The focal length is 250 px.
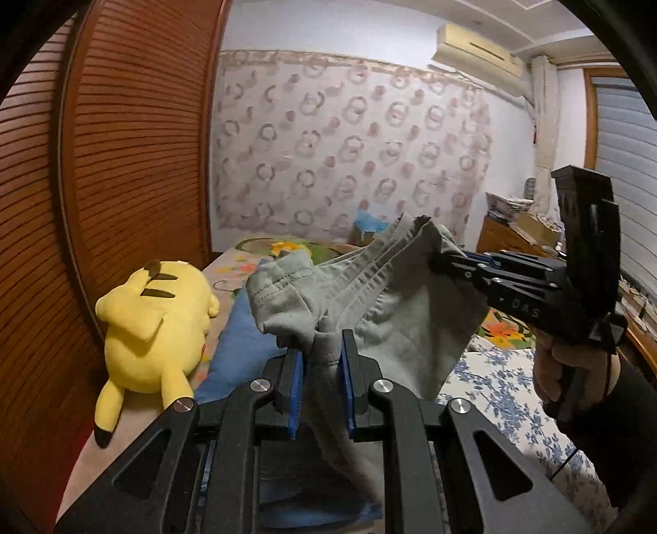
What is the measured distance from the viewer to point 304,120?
159.5 cm

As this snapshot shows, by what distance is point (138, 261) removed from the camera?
1.952ft

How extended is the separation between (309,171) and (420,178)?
85.5 centimetres

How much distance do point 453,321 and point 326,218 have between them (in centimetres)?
183.2

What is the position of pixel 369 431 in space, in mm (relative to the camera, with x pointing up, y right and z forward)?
(-44, 14, 62)

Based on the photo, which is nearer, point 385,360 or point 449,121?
point 385,360

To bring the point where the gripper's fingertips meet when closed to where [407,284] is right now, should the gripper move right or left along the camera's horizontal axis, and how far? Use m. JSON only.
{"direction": "right", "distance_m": 0.057}

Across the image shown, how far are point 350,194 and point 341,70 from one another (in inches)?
39.47

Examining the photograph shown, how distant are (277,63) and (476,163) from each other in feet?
5.719

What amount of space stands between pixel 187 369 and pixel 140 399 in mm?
152

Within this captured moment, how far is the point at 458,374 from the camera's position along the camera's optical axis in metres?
0.303

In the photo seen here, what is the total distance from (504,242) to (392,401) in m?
2.119

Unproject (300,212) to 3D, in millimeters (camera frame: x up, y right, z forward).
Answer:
(493, -162, 1906)

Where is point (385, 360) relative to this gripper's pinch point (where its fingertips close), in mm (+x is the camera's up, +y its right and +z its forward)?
(-14, 37, 8)

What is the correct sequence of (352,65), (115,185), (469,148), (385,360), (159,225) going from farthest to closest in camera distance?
1. (469,148)
2. (352,65)
3. (159,225)
4. (115,185)
5. (385,360)

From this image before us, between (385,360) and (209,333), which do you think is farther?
(209,333)

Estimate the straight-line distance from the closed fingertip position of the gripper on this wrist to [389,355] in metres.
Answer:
0.044

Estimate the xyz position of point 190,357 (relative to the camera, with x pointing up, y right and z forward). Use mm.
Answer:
(-156, -251, 424)

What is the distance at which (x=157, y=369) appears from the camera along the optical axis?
0.351m

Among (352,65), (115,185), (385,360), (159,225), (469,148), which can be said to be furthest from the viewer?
(469,148)

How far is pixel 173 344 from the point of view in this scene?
395 mm

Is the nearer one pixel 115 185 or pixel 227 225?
pixel 115 185

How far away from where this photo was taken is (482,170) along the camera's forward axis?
1.658 metres

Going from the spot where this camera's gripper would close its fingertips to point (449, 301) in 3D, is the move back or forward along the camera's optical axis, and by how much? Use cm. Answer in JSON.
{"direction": "forward", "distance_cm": 2.5}

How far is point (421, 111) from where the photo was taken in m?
1.513

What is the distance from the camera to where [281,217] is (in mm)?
1933

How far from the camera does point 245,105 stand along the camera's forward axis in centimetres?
153.8
